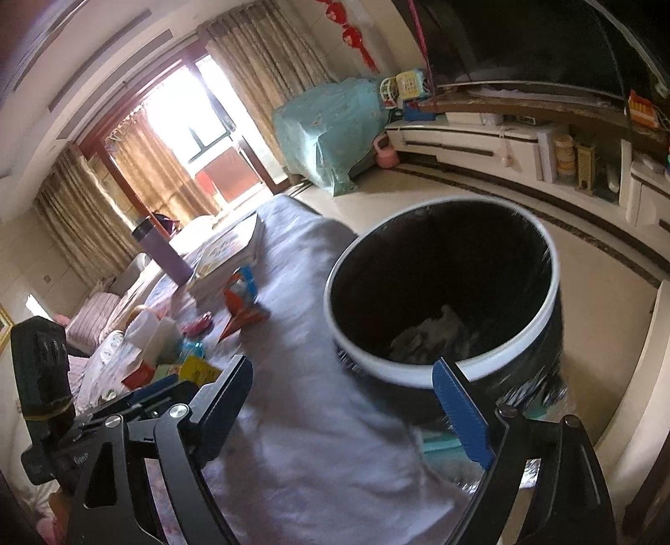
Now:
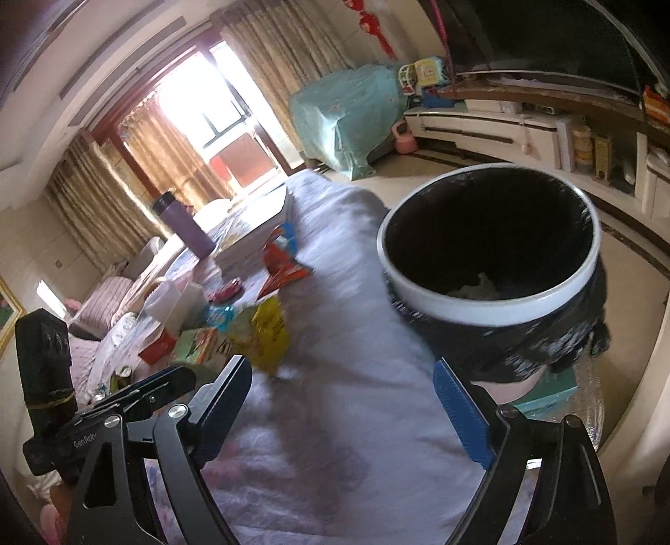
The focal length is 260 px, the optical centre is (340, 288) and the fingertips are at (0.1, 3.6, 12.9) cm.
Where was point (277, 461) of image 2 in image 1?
[235, 491]
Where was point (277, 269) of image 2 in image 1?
[237, 312]
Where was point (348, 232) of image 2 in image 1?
[305, 273]
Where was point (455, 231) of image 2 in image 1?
[414, 267]
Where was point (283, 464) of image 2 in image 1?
[240, 493]
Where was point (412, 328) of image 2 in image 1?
[353, 378]
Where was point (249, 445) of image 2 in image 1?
[214, 475]
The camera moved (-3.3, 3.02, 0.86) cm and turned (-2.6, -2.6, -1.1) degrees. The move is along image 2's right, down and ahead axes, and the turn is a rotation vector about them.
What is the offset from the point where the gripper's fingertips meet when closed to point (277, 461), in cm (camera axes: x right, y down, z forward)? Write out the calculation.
Same point in image 1: (235, 491)
Lens distortion: too large to triangulate
Estimated depth ≈ 14.2 cm
Right of the camera ≈ -4.3 cm
Down from the camera ≈ 11.7 cm
Offset = (right, down, depth) − fingertips = (-4.3, 11.7, 14.2) − (0.1, 3.6, 12.9) = (-4.4, 8.1, 1.3) cm
Between the fingers? no
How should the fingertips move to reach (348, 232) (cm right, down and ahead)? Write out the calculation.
Same point in image 1: (305, 273)
Lens distortion: small
Without the rotation = (305, 273) rotated by (2.6, 2.6, 1.1) degrees = (317, 261)
Disparity in x = 317 − 348 = -31 px
Pixels from centre = 317 − 340 = -23 px
Depth = (focal length × move right − pixels from centre × move ahead) / disparity = (260 × (-3.3) − (-23) × 0.86) / (-31) = (-858 − (-19.78)) / (-31) = -838.22 / (-31) = 27.0 cm
Right of the camera = (x − centre x) × depth / focal length = (348 − 340) × 27.0 / 260 = 0.8 cm
Down from the camera = (y − centre y) × depth / focal length = (232 − 288) × 27.0 / 260 = -5.8 cm
Offset = (right, down, depth) − fingertips = (0.8, -5.8, 27.0) − (0.1, 3.6, 12.9) = (0.7, -9.4, 14.1) cm
Between the fingers? no
